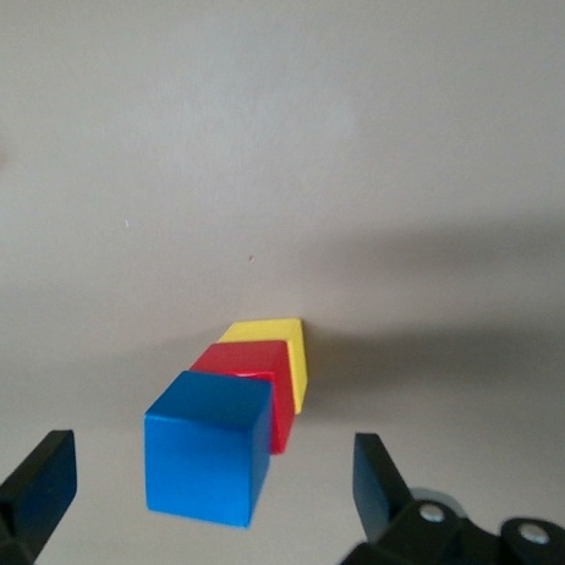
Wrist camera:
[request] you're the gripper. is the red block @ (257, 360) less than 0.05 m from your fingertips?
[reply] no
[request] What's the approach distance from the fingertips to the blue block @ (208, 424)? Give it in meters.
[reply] Approx. 0.023 m.
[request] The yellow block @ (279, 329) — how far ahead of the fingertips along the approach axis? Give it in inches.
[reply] About 6.0 in.
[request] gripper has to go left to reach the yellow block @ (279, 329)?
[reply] no
